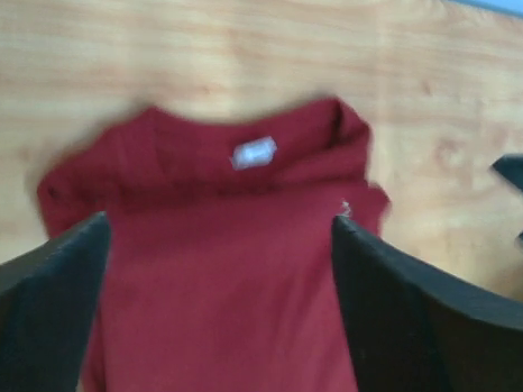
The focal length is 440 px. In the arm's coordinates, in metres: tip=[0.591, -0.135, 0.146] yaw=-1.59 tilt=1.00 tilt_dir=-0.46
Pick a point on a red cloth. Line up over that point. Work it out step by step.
Red cloth: pixel (218, 339)
Going straight down, the gripper lands at: (112, 207)
Gap right in the picture ≈ 0.067 m
Gap up in the picture ≈ -0.085 m
Picture right, in the arm's axes = (cos(yaw), sin(yaw)) = (cos(-1.59), sin(-1.59)) = (-0.019, -1.000)
Picture up, in the arm's axes = (-sin(yaw), cos(yaw)) = (1.000, -0.019)
Move = gap right × picture right + gap up × picture up = 0.067 × (-0.019, -1.000) + (-0.085) × (1.000, -0.019) = (-0.086, -0.065) m
New position = tip + move = (0.591, -0.135) + (-0.086, -0.065) = (0.505, -0.200) m
Distance to move = √((-0.086)² + (-0.065)²) = 0.108 m
Lined up to begin with (within 0.02 m)? 0.108 ≥ 0.02, so no
